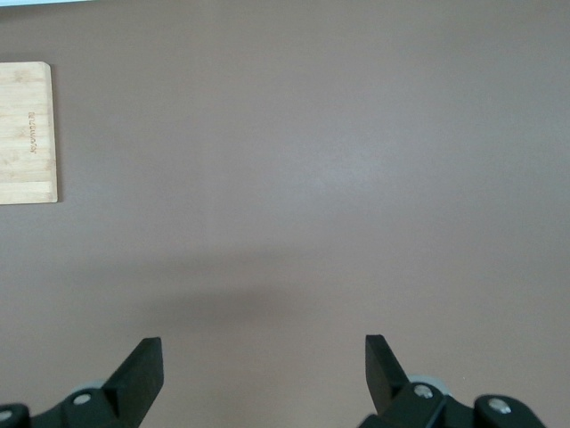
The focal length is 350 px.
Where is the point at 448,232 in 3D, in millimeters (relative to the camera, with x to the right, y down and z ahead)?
(278, 29, 593)

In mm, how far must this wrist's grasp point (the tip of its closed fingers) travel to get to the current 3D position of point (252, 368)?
494

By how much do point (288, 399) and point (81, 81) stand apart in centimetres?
66.7

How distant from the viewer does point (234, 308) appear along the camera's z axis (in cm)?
60.5

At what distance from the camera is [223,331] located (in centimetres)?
60.6

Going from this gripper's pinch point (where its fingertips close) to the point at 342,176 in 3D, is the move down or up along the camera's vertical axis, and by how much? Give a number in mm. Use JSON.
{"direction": "up", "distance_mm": 126}

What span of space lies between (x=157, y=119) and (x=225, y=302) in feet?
1.120

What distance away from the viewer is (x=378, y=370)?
0.129 meters

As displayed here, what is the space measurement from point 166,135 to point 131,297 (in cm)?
29.2

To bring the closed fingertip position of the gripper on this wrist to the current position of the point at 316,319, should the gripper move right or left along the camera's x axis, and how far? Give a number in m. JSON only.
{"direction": "right", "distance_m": 0.062}

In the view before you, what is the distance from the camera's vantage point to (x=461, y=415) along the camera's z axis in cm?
10.1

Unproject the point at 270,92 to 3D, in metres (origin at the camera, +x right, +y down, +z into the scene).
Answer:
(-0.029, -0.211, 0.590)

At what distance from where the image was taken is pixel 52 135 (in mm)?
593

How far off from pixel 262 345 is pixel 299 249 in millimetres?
183

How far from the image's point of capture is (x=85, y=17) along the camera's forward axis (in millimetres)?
591

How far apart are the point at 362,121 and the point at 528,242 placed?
1.166 feet

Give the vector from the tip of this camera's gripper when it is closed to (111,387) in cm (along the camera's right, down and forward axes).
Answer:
(-4.7, -0.3, -5.1)

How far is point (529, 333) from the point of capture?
596 mm

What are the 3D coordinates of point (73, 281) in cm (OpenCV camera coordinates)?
(-38.1, 11.7, 60.8)

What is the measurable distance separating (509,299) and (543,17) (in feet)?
1.579

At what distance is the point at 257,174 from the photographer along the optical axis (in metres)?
0.596

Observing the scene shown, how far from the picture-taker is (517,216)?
0.590 metres
